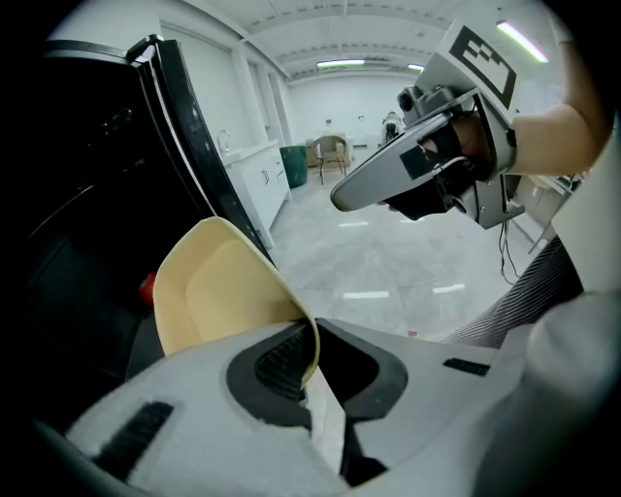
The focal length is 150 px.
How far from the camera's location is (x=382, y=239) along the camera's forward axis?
1.126 meters

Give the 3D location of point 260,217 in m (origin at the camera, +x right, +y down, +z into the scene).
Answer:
(-0.378, -0.236, 1.075)

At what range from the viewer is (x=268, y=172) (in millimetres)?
1214

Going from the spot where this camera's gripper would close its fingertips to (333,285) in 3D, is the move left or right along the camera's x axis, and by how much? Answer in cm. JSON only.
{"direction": "right", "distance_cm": 13.8}

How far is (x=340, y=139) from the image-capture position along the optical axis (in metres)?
1.982

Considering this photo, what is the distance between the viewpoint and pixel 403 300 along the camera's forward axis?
29.26 inches

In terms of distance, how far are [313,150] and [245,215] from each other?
242.5 cm

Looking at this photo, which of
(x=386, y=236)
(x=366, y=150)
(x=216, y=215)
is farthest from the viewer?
(x=366, y=150)

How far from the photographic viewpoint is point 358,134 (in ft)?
13.352

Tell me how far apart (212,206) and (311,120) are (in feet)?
17.470

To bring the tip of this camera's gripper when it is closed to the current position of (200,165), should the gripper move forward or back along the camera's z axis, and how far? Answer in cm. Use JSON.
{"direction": "forward", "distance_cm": 7.3}

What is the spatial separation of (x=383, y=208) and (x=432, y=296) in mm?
1045

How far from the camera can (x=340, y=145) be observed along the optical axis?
2020 millimetres

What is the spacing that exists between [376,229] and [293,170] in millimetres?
1565

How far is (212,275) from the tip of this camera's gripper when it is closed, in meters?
0.122

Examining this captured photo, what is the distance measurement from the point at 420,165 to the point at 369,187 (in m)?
0.038

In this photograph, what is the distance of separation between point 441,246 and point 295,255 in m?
1.199

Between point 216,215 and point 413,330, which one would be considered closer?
point 216,215

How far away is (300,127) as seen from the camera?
3.886 m

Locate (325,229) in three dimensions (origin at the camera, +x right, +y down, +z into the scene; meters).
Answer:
(0.142, -0.178, 1.345)

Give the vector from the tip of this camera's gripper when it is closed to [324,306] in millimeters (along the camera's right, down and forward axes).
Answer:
(75, 280, 705)

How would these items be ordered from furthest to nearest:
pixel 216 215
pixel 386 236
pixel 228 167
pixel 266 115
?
pixel 266 115, pixel 386 236, pixel 228 167, pixel 216 215

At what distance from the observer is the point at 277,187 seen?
141.9 cm

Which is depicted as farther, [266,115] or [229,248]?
[266,115]

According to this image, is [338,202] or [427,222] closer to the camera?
[338,202]

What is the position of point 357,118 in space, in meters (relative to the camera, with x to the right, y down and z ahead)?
(1.535, -4.215, 3.719)

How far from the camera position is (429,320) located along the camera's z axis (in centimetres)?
62.3
